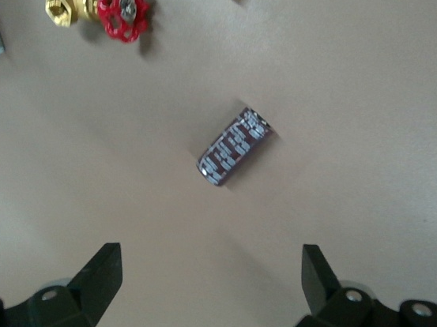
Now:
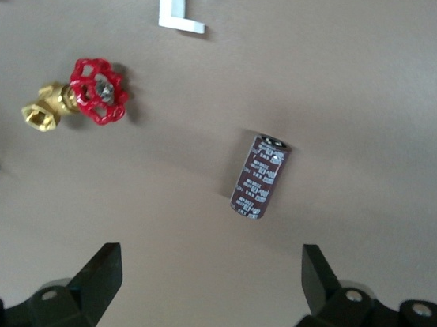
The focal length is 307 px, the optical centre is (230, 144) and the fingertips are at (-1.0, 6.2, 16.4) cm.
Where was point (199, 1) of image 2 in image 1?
out of view
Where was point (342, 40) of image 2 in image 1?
[360, 51]
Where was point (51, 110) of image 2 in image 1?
[72, 7]
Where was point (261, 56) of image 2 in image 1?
[281, 37]
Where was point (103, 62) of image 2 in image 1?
out of view
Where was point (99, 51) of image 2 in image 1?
out of view
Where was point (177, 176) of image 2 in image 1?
[159, 120]
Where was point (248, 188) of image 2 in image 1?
[218, 151]
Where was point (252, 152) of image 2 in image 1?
[236, 119]
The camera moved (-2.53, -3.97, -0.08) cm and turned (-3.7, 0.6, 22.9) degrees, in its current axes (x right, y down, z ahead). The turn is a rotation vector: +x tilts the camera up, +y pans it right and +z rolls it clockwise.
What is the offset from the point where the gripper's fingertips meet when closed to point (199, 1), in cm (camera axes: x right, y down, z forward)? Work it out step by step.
Same point in image 1: out of view, so can't triangulate
Depth by eye ≈ 23.0 cm
Right of the camera = (x − centre x) × depth ÷ focal length = (199 − 230) × 23.0 ÷ 307 = -2.3 cm
Down from the camera = (y − centre y) × depth ÷ focal length = (1 − 144) × 23.0 ÷ 307 = -10.7 cm
Offset = (right, down, depth) − fingertips = (-2.3, -10.7, 23.0) − (-1.0, 6.2, 16.4) = (-1.3, -16.9, 6.6) cm
Would the fingertips close on that exact spot? no
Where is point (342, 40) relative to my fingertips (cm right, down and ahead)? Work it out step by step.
Same point in image 1: (360, 51)
Lens distortion: small
Corrected for the turn = (360, 51) rotated by (3.7, -0.6, -22.9) degrees = (308, -14)
Disparity in y = -14 − 40 = -54 px
Pixels from centre = -14 − 144 = -158 px
Depth = (focal length × move down − pixels from centre × move ahead) ÷ disparity = (307 × (-3.97) − (-158) × (-0.08)) ÷ (-54) = (-1218.79 − 12.64) ÷ (-54) = -1231.43 ÷ (-54) = 22.8 cm
Right of the camera = (x − centre x) × depth ÷ focal length = (342 − 230) × 22.8 ÷ 307 = 8.3 cm
Down from the camera = (y − centre y) × depth ÷ focal length = (40 − 144) × 22.8 ÷ 307 = -7.7 cm
Offset = (right, down, depth) − fingertips = (8.3, -7.7, 22.8) − (-1.0, 6.2, 16.4) = (9.3, -13.9, 6.4) cm
Would the fingertips close on that exact spot? no
